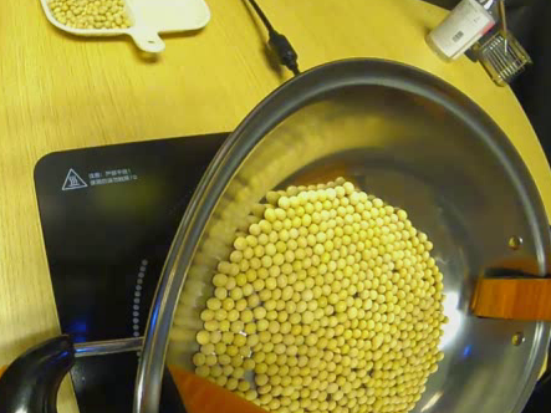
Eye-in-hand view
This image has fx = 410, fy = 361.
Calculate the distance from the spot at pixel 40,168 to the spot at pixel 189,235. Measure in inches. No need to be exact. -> 5
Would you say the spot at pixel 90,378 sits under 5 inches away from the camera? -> nope
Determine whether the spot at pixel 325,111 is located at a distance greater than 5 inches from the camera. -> yep
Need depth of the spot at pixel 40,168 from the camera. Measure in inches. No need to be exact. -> 7
